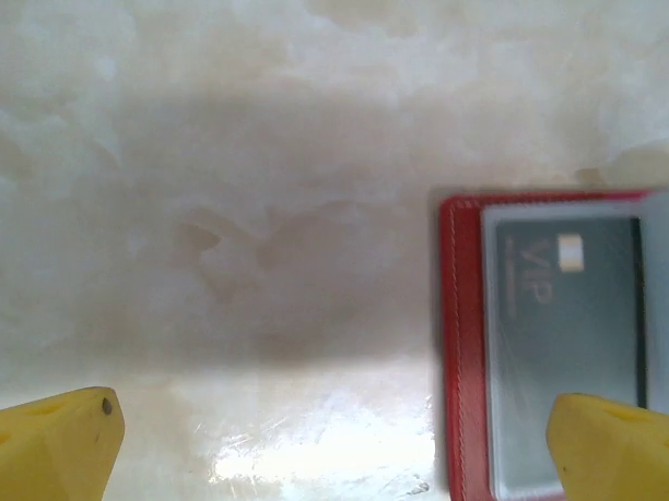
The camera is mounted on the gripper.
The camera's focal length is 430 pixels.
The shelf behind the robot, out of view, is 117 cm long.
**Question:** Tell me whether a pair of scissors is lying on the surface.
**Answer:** No, there are no scissors.

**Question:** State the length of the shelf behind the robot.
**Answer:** 117 cm

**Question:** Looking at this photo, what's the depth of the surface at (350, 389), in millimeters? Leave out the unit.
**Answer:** 138

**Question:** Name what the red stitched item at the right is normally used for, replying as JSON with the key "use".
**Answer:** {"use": "holding cards"}

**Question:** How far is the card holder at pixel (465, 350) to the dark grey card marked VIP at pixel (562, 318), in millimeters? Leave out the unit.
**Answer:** 33

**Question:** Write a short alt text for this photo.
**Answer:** Red card holder on a glossy marbled surface

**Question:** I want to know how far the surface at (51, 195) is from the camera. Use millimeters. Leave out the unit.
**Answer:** 123

